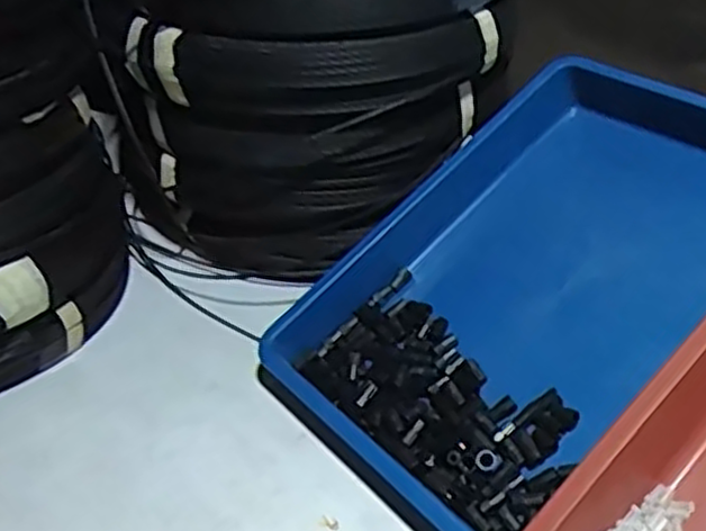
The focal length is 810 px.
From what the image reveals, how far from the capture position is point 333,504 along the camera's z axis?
45.3 cm

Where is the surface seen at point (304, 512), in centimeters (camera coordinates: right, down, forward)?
(-2.6, 13.4, 44.8)

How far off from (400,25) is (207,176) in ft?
0.578

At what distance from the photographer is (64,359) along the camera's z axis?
0.563 meters

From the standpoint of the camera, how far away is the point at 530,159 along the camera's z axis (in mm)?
578

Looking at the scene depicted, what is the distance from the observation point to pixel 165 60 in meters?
0.531

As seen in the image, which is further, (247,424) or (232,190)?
(232,190)

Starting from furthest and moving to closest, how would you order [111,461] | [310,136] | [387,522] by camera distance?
[310,136], [111,461], [387,522]

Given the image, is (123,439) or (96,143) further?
(96,143)

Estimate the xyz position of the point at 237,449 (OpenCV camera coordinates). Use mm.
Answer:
(-68, 110, 498)

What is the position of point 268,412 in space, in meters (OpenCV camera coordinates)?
(-0.052, 0.092, 0.517)

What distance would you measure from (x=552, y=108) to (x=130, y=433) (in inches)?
14.41

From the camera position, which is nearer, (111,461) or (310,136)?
(111,461)

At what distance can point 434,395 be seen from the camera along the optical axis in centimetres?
48.2

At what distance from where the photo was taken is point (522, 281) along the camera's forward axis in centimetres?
51.3

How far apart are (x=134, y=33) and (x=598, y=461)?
0.396 meters

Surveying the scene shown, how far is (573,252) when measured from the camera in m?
0.513

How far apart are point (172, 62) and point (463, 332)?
0.839 ft

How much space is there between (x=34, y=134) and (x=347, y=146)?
0.621ft

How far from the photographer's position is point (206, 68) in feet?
1.712

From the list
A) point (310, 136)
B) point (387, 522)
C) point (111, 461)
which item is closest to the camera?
point (387, 522)

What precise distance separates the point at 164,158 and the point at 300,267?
0.126 meters

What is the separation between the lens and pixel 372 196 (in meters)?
0.579
